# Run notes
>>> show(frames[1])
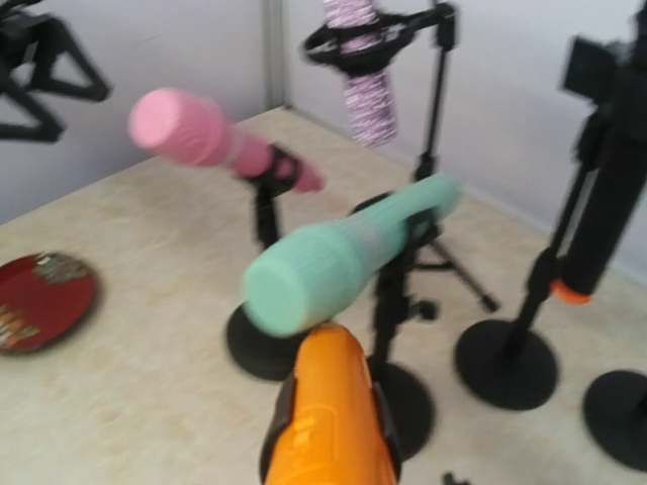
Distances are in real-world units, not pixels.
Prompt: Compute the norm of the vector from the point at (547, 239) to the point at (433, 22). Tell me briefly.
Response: I'd say 381mm.

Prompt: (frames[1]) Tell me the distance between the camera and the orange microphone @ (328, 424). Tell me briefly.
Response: It's 143mm away.

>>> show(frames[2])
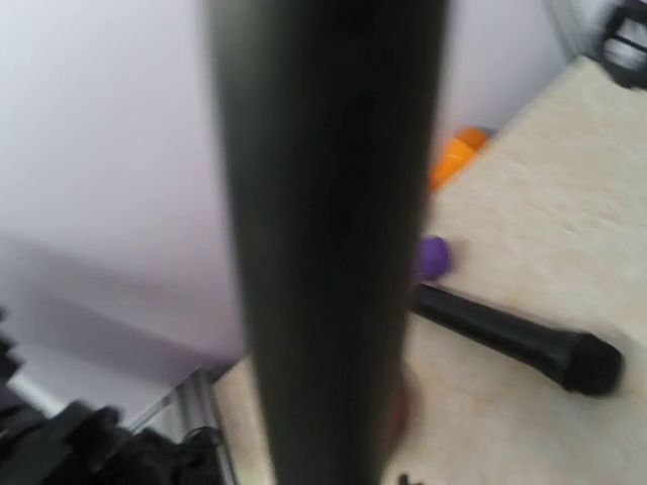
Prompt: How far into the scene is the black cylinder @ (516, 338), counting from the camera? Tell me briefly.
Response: Depth: 416mm.

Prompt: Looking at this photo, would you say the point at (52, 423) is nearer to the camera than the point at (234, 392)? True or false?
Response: True

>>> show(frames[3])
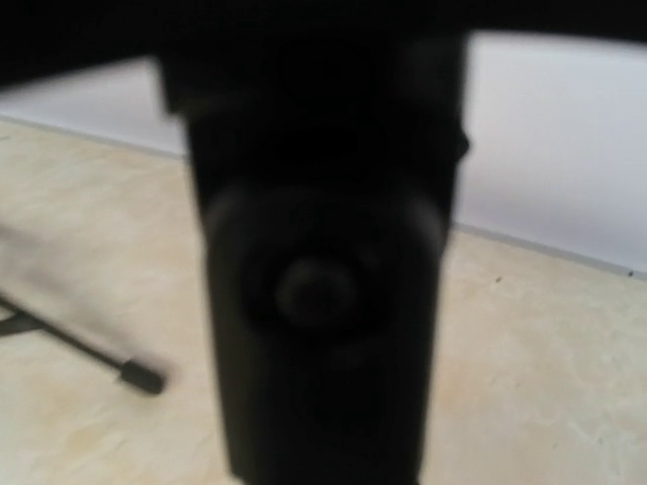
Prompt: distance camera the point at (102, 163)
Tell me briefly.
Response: 366mm from the camera.

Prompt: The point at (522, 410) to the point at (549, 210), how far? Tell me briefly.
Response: I'd say 168mm.

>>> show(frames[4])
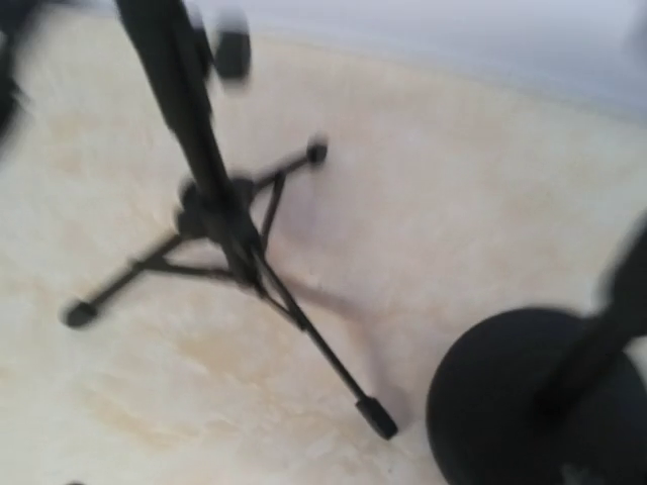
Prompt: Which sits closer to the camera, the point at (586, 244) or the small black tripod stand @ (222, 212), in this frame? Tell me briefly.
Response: The small black tripod stand @ (222, 212).

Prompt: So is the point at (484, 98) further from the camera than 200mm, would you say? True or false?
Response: True

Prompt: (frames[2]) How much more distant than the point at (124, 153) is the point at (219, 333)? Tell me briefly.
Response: 141mm farther.

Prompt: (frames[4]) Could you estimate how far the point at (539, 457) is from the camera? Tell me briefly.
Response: Close to 203mm.

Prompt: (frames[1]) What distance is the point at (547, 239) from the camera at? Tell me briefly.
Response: It's 661mm away.

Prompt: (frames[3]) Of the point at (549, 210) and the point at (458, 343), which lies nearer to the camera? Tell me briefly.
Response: Closer: the point at (458, 343)

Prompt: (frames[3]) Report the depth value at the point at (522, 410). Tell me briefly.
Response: Approximately 254mm.

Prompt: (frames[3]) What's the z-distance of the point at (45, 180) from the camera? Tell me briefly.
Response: 342mm from the camera.

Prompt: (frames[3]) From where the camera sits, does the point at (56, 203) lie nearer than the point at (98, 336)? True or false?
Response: False

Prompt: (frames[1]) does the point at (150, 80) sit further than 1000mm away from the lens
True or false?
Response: False

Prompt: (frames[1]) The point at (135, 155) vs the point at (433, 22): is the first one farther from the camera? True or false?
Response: True

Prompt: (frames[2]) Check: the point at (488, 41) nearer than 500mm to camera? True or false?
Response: False

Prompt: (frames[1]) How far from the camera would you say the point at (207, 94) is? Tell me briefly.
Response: Looks like 889mm.

